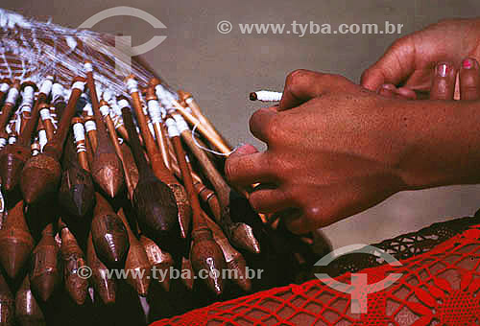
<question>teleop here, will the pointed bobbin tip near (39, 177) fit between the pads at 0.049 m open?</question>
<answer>yes</answer>
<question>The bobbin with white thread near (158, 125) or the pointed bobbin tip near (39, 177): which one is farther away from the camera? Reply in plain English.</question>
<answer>Of the bobbin with white thread near (158, 125) and the pointed bobbin tip near (39, 177), the more remote from the camera is the bobbin with white thread.</answer>
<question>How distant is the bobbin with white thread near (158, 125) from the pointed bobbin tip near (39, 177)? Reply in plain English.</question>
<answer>Measured point to point, the pointed bobbin tip near (39, 177) and the bobbin with white thread near (158, 125) are 4.7 in apart.</answer>
